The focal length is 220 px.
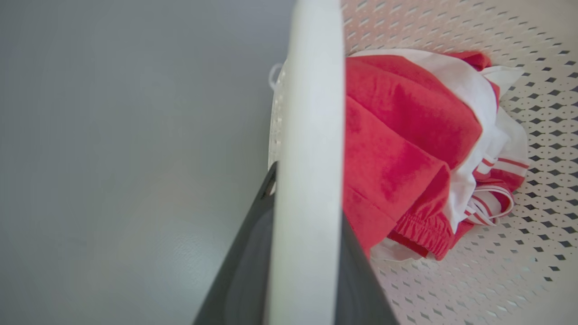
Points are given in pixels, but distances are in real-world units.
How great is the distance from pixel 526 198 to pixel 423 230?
0.418 feet

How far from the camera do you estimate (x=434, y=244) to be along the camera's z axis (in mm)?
163

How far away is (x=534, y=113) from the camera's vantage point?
0.18m

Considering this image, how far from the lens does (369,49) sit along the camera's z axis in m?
0.16

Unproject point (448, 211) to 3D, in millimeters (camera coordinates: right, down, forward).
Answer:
(123, 44, 168)

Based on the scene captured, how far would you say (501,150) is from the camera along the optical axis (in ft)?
0.62

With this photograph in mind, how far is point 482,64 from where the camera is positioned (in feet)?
0.55

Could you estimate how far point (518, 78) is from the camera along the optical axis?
0.18m

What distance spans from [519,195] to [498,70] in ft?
0.39

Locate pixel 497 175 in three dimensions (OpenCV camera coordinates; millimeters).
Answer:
(191, 19, 196)

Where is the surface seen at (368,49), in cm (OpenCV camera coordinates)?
(5.9, -7.8, 16.3)

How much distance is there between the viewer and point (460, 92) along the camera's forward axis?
0.470ft

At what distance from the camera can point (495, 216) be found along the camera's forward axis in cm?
19.6

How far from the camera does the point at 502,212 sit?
0.19 metres
